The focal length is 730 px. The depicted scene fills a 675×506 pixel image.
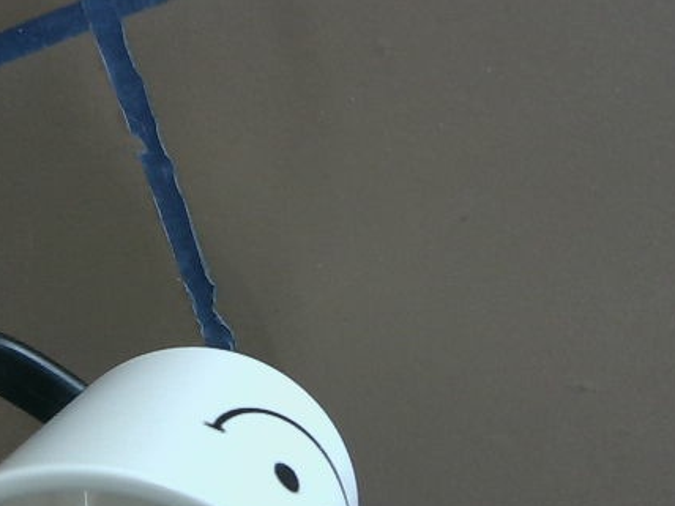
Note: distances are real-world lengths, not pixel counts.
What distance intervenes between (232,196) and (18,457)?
0.137 meters

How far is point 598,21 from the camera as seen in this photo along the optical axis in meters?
0.228

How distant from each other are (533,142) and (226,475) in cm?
15.8

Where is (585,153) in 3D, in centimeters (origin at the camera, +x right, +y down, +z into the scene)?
(7.7, -3.1, 23.4)

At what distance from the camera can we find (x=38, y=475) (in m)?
0.106

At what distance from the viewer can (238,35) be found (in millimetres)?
230

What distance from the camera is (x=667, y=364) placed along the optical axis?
24.3cm

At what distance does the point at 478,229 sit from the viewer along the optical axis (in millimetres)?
238

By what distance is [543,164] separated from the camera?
235 millimetres

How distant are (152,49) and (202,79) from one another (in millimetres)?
19

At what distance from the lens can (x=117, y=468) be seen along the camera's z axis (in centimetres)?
10.7

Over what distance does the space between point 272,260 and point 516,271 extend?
0.260ft

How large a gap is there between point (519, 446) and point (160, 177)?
0.489ft

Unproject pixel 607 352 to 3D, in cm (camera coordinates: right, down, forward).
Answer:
(8.7, 3.2, 24.3)

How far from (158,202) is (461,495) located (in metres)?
0.142

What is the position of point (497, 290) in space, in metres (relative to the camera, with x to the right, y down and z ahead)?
(0.052, 0.012, 0.241)

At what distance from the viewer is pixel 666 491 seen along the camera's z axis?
24.9 cm

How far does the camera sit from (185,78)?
0.762 ft
